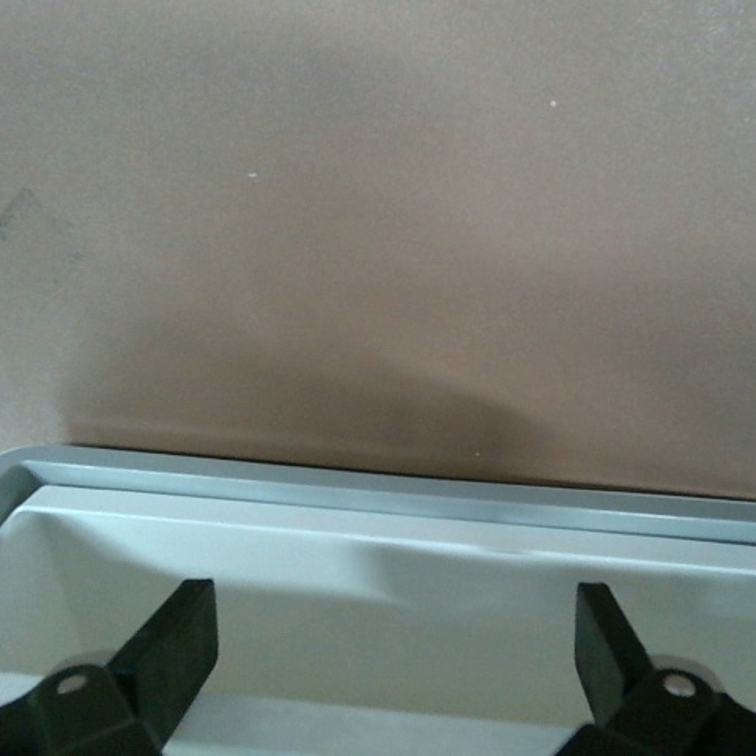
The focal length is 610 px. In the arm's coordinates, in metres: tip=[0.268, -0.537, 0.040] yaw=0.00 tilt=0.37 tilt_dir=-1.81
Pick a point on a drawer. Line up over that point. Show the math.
Drawer: pixel (432, 544)
Going straight down, the gripper lands at: (406, 560)
Error right in the picture ~ 0.007 m
Error up in the picture ~ 0.006 m
Picture right, in the arm's axes = (cos(yaw), sin(yaw)) = (cos(0.00), sin(0.00)) = (1.000, 0.000)
Picture up, in the arm's axes = (-sin(yaw), cos(yaw)) = (0.000, 1.000)
Move = error right * picture right + error up * picture up = 0.007 * (1.000, 0.000) + 0.006 * (0.000, 1.000) = (0.007, 0.006) m
Target = tip + move = (0.268, -0.537) + (0.007, 0.006) = (0.275, -0.531) m
Distance to move = sqrt(0.007**2 + 0.006**2) = 0.009 m
Lined up before moving (within 0.02 m)? 0.009 < 0.02, so yes
